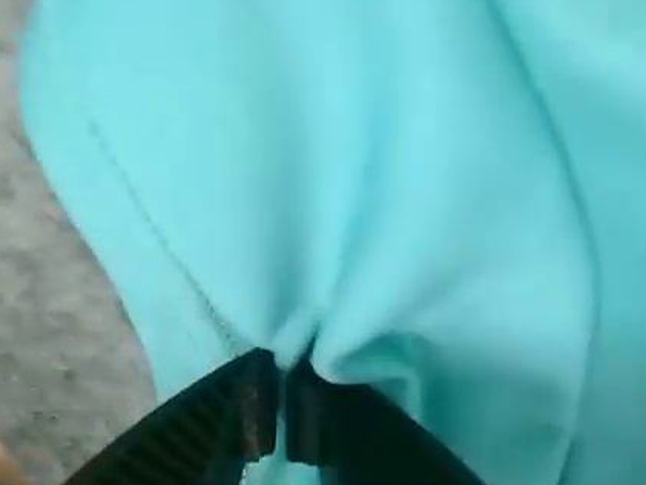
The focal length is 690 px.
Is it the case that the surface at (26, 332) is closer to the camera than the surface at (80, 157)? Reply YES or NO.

NO

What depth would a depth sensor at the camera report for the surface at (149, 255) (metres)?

0.112

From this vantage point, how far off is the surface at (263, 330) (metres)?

0.116

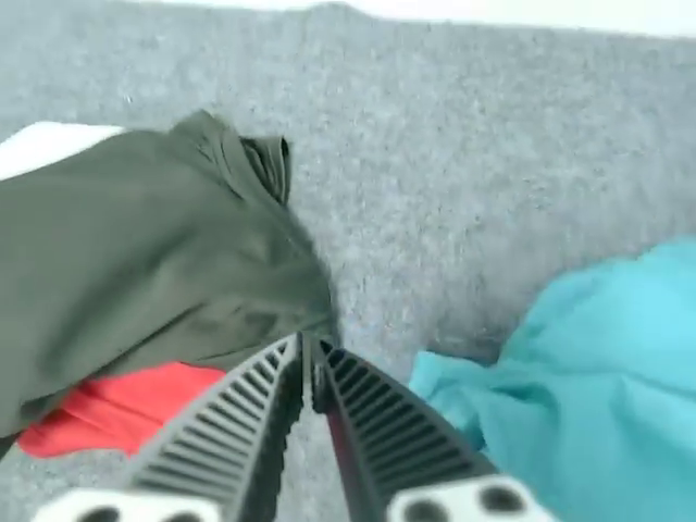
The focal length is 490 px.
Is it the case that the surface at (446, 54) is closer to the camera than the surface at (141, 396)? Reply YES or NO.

NO

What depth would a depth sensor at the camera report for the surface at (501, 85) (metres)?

0.382

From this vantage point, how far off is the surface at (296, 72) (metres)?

0.399

